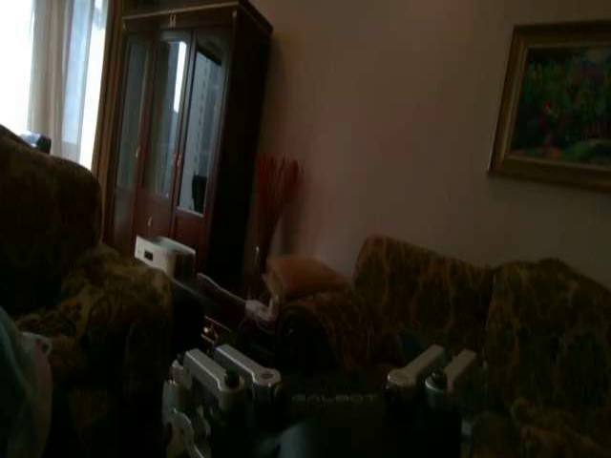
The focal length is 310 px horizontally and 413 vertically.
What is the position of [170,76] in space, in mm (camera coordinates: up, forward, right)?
(1019, 2692, -1214)

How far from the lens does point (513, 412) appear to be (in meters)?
1.320

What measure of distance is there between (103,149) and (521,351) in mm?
3644

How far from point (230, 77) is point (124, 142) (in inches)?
54.25

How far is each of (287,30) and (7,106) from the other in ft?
7.968

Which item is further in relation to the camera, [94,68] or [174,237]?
[94,68]

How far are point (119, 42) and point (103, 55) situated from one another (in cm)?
20.2

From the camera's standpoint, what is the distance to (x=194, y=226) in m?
2.477

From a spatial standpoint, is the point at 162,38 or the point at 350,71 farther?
the point at 162,38

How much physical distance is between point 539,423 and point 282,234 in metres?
1.854

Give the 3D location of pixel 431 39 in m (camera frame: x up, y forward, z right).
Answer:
(0.960, 2.050, 0.806)

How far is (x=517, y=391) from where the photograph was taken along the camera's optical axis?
145.4 centimetres

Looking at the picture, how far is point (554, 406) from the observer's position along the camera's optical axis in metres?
1.387

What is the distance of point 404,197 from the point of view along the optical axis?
6.906ft

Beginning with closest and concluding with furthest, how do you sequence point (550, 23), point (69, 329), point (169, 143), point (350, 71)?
1. point (69, 329)
2. point (550, 23)
3. point (350, 71)
4. point (169, 143)

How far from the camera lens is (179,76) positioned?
2.615 metres

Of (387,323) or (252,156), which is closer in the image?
(387,323)

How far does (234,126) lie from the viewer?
2.457 meters

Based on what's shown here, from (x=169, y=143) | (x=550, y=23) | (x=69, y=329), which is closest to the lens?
(x=69, y=329)

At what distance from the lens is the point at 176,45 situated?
2652mm

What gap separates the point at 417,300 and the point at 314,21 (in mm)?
1817

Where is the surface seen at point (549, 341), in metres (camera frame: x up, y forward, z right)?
(-0.383, 1.443, 1.125)

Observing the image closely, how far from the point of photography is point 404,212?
2.102 m
